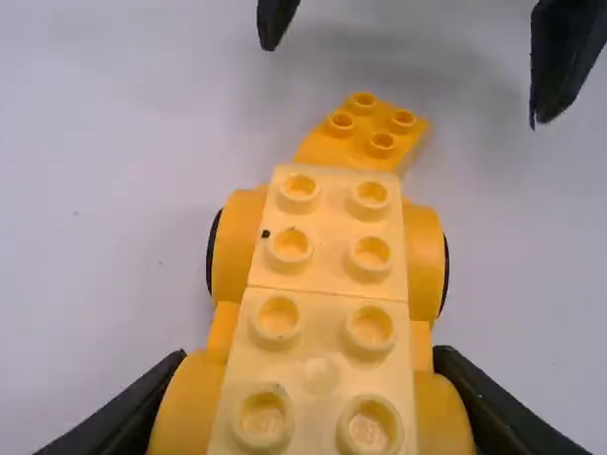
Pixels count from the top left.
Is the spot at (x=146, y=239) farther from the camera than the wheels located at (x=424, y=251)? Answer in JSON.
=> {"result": true}
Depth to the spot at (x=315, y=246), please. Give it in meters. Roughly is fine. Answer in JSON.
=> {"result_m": 0.08}
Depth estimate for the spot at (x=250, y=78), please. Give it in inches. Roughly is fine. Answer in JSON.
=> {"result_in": 7}
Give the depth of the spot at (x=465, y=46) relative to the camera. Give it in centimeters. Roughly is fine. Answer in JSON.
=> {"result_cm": 22}
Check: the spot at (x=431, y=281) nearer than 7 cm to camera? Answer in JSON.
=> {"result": false}
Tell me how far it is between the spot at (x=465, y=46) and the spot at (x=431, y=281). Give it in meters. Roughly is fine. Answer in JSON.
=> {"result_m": 0.19}
